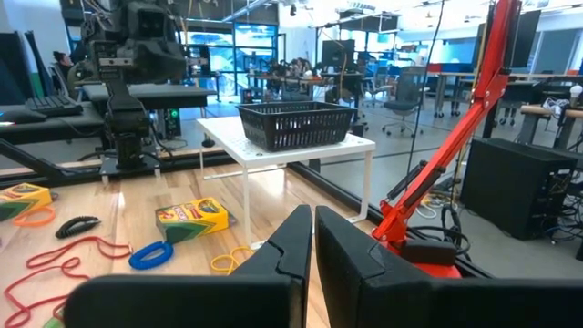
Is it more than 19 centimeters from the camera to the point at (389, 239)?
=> Yes.
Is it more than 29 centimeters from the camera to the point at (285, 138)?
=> Yes.
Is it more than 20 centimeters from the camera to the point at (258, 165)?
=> Yes.
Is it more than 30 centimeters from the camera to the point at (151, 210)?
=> Yes.
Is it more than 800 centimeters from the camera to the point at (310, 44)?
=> No.
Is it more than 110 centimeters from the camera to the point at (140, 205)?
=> No.
